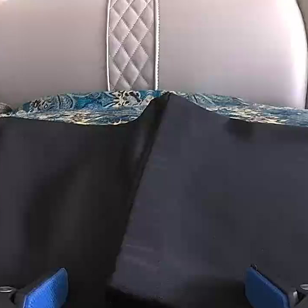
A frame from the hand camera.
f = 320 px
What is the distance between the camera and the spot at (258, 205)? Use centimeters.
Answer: about 20.5 cm
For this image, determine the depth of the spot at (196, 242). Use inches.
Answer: about 6.9 in
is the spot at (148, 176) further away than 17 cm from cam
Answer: yes
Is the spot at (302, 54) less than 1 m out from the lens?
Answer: yes
